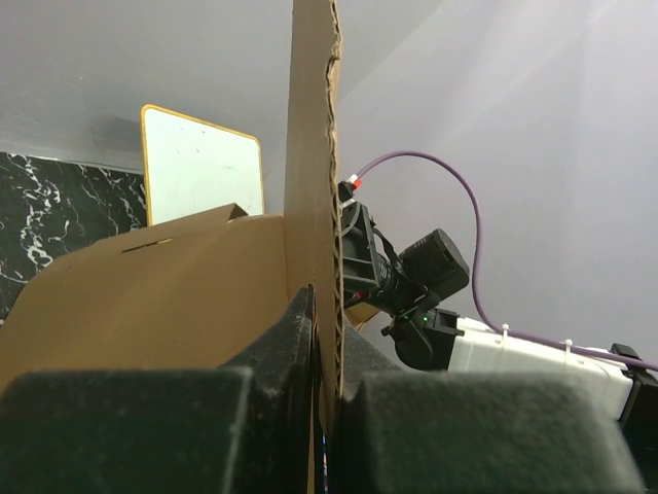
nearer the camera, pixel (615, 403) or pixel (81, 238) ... Pixel (615, 403)
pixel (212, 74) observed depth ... 68 cm
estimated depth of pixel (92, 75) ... 56 cm
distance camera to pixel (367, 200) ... 92 cm
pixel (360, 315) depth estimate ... 78 cm
